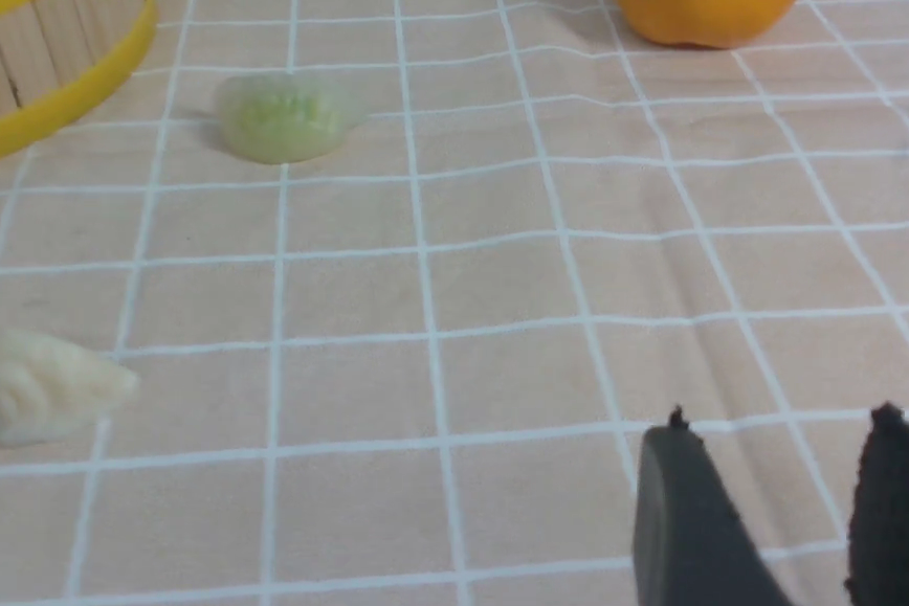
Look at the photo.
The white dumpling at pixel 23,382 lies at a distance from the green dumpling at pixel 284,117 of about 14.0 centimeters.
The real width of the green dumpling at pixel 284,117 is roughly 3.4 centimeters.
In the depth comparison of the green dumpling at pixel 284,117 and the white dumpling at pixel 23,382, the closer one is the white dumpling.
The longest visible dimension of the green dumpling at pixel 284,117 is 5.7 centimeters.
